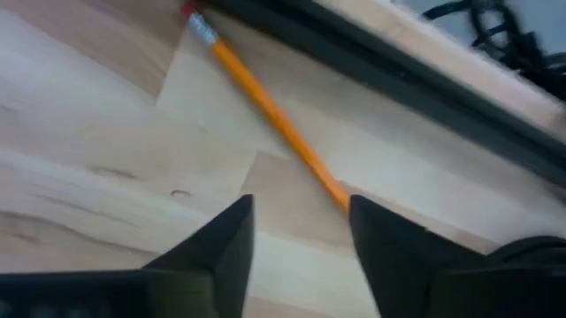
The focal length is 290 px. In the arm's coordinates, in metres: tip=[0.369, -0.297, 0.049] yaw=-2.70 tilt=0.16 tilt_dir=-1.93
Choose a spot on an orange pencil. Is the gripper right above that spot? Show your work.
Orange pencil: at (266, 106)
Spot straight below the gripper: (290, 168)
Offset right in the picture ≈ -0.013 m
Offset up in the picture ≈ 0.034 m
Picture right, in the arm's axes = (cos(yaw), sin(yaw)) = (cos(-2.70), sin(-2.70)) = (-0.904, -0.427)
Picture up, in the arm's axes = (-sin(yaw), cos(yaw)) = (0.427, -0.904)
Move = offset right * picture right + offset up * picture up = -0.013 * (-0.904, -0.427) + 0.034 * (0.427, -0.904) = (0.026, -0.025) m
New position = tip + move = (0.369, -0.297) + (0.026, -0.025) = (0.395, -0.322) m
Length of the move = sqrt(0.026^2 + (-0.025)^2) = 0.036 m
Lined up (within 0.02 m)? 0.036 >= 0.02, so no
